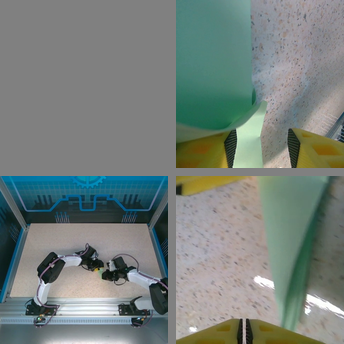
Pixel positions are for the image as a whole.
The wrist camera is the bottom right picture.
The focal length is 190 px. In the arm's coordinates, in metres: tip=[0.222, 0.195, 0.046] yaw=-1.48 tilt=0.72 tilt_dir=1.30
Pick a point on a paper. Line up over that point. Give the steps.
Paper: pixel (292, 220)
Going straight down, the gripper lands at: (285, 298)
Gap right in the image ~ 0.003 m
Gap up in the image ~ 0.050 m
Image right, in the arm's axes = (cos(yaw), sin(yaw)) = (cos(-1.48), sin(-1.48)) = (0.091, -0.996)
Image up, in the arm's axes = (-sin(yaw), cos(yaw)) = (0.996, 0.091)
Move = gap right * image right + gap up * image up = 0.003 * (0.091, -0.996) + 0.050 * (0.996, 0.091) = (0.050, 0.002) m
New position = tip + move = (0.222, 0.195) + (0.050, 0.002) = (0.272, 0.197) m
Distance to move = sqrt(0.050**2 + 0.002**2) = 0.050 m
Lined up before the move (within 0.02 m)? 0.050 >= 0.02, so no
